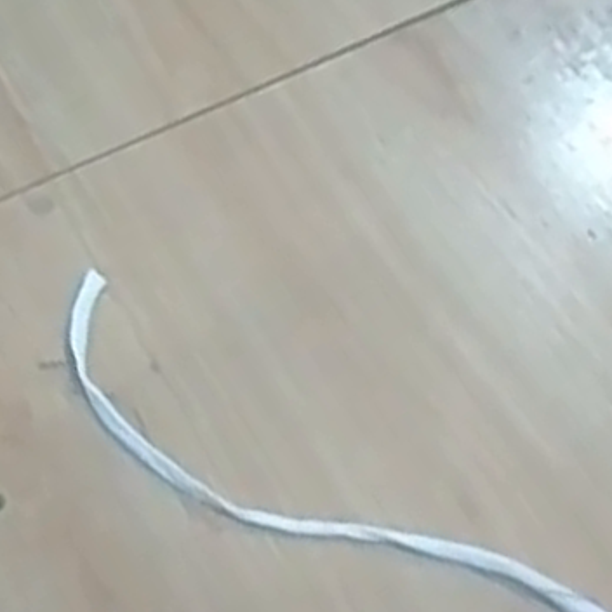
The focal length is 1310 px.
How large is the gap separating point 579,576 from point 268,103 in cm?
27.7

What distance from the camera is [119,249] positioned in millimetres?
617

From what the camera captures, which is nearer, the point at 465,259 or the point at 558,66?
the point at 465,259

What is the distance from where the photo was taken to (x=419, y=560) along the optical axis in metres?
0.538

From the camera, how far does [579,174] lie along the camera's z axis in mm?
648

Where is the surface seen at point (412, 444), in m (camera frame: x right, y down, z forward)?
(0.046, 0.060, 0.571)

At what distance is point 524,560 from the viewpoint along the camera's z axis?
1.740ft

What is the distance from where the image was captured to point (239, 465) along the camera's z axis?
1.851 feet

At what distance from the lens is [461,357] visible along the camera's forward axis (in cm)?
59.3

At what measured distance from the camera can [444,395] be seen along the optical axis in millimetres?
584

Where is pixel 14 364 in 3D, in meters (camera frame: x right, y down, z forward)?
(-0.130, 0.026, 0.578)

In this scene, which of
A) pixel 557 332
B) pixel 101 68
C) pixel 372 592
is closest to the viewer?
pixel 372 592

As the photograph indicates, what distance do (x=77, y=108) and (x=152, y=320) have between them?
0.459 feet

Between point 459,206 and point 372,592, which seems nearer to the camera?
point 372,592

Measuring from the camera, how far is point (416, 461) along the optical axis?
567 millimetres

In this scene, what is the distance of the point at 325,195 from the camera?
0.627 metres

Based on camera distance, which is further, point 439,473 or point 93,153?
point 93,153

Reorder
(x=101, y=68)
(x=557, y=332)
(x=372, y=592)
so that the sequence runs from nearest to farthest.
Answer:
(x=372, y=592) < (x=557, y=332) < (x=101, y=68)

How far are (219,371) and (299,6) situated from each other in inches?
8.82

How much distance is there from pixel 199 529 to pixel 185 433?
0.049m

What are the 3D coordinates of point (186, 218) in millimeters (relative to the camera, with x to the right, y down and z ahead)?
(-57, -42, 623)

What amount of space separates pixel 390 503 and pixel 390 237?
0.133 m

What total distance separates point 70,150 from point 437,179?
0.184 metres
